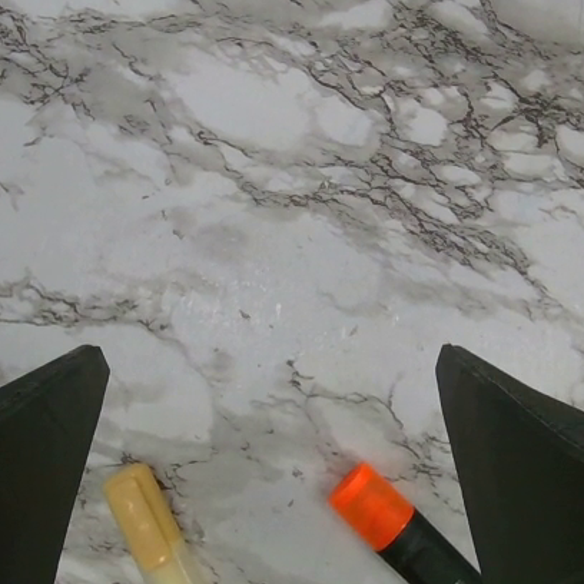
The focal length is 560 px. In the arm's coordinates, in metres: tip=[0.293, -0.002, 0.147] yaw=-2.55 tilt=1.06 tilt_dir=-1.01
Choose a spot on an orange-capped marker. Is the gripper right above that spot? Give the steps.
Orange-capped marker: at (367, 501)
Where the gripper would land: (269, 374)
Gap right in the image ≈ 0.045 m
Gap up in the image ≈ -0.059 m
Image right, in the arm's axes = (cos(yaw), sin(yaw)) = (cos(-2.55), sin(-2.55)) = (-0.830, -0.558)
Image up, in the arm's axes = (-sin(yaw), cos(yaw)) = (0.558, -0.830)
Move = gap right × image right + gap up × image up = 0.045 × (-0.830, -0.558) + (-0.059) × (0.558, -0.830) = (-0.070, 0.024) m
Target = tip + move = (0.293, -0.002) + (-0.070, 0.024) = (0.223, 0.022) m
Length of the move = √((-0.070)² + 0.024²) = 0.074 m
Lined up (within 0.02 m)? 0.074 ≥ 0.02, so no
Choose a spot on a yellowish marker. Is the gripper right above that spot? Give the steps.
Yellowish marker: at (172, 577)
Where the gripper would land: (269, 374)
Gap right in the image ≈ -0.044 m
Gap up in the image ≈ -0.092 m
Image right, in the arm's axes = (cos(yaw), sin(yaw)) = (cos(-2.55), sin(-2.55)) = (-0.830, -0.558)
Image up, in the arm's axes = (-sin(yaw), cos(yaw)) = (0.558, -0.830)
Move = gap right × image right + gap up × image up = -0.044 × (-0.830, -0.558) + (-0.092) × (0.558, -0.830) = (-0.015, 0.101) m
Target = tip + move = (0.293, -0.002) + (-0.015, 0.101) = (0.278, 0.099) m
Length of the move = √((-0.015)² + 0.101²) = 0.102 m
Lined up (within 0.02 m)? 0.102 ≥ 0.02, so no
